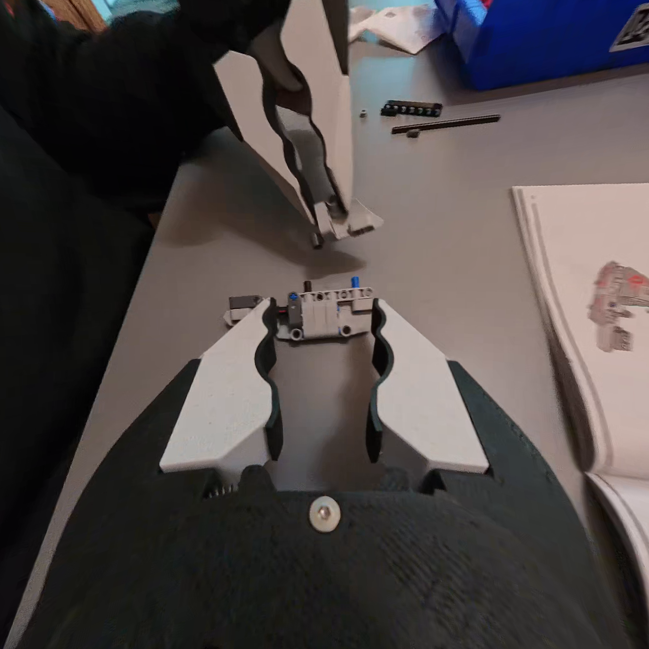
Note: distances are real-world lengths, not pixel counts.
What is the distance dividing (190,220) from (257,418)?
0.768ft

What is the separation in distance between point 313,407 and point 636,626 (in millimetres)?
159

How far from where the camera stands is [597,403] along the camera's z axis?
0.13 meters

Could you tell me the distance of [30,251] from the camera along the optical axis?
18.1 cm

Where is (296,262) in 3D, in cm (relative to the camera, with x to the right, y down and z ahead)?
(-2.1, -4.8, 21.1)

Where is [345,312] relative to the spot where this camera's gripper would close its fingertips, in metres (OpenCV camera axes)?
(0.014, 0.007, 0.027)

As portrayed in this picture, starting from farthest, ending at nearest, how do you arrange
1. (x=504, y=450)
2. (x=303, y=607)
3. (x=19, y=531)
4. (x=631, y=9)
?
(x=631, y=9), (x=19, y=531), (x=504, y=450), (x=303, y=607)

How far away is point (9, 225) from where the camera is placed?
0.17m

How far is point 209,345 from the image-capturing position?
19.0 centimetres

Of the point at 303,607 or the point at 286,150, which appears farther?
the point at 286,150

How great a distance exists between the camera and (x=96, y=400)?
183 mm

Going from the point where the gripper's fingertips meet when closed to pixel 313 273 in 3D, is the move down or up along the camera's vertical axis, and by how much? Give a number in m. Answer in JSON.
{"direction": "up", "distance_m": 0.024}

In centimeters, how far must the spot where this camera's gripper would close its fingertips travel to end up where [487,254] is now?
12.6

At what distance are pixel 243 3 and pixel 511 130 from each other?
231 millimetres

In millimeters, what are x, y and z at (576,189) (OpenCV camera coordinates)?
(188, -101, 203)

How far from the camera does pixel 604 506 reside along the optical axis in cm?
12.2

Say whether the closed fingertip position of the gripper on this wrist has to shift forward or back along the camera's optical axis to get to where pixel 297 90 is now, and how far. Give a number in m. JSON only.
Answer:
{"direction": "forward", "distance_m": 0.041}

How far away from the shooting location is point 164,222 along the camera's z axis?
0.25 meters

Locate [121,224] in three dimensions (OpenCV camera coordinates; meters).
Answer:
(-0.189, -0.093, 0.253)

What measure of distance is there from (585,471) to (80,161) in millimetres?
456

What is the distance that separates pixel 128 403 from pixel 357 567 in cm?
19.0

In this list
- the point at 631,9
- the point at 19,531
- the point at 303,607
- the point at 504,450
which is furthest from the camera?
the point at 631,9

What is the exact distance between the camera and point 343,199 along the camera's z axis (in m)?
0.16

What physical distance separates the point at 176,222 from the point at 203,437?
24.0 cm

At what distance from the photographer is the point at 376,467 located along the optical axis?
0.477ft

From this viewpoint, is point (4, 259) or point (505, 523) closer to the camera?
point (505, 523)

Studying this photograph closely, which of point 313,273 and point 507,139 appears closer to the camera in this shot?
point 313,273
